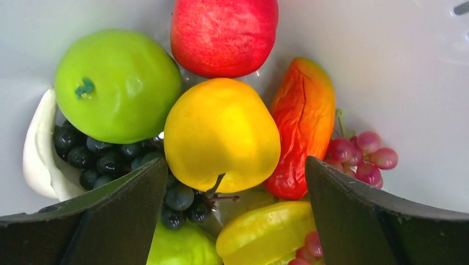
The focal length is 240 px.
The green apple located at (116, 83) — how far ahead of the fingertips along the approach axis? -> About 2.9 centimetres, forward only.
How far apart sideways are the gripper tips and the red apple located at (223, 33), and in what direction? -> That's 0.6 centimetres left.
How far is the red apple located at (223, 33) beyond where the jaws currently end, along the gripper axis? -> About 5.5 centimetres along the axis.
Give the along-axis distance from the fingertip plane to the yellow fruit. -> Still 0.7 centimetres.
Which way to the green apple located at (116, 83) from the tool tip, left or right? -> For the green apple located at (116, 83), it's left.
